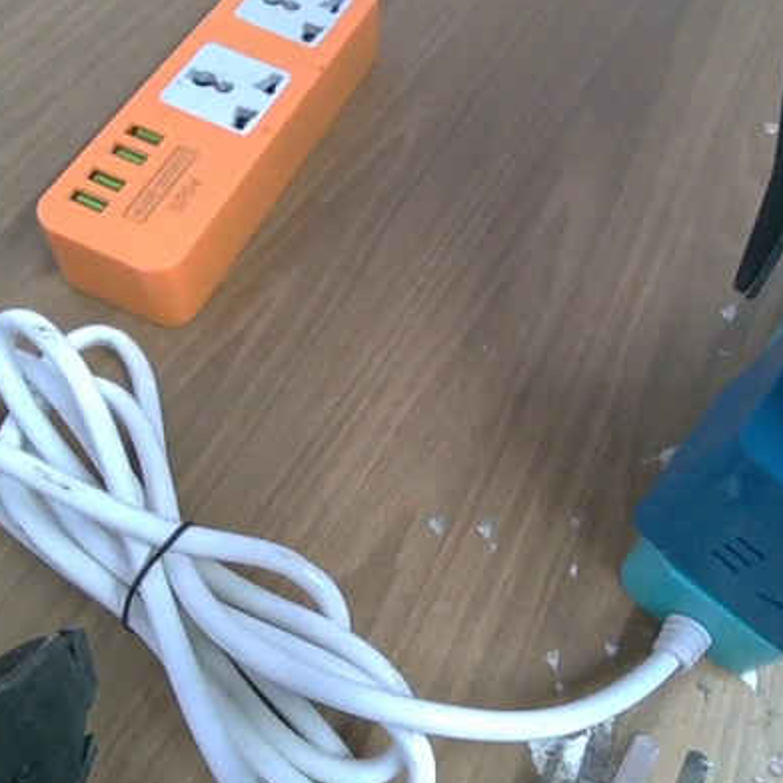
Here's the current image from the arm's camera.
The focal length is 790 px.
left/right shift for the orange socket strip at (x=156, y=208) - left 9 centimeters
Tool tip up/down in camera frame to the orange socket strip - up
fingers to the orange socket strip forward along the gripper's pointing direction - 17 centimeters
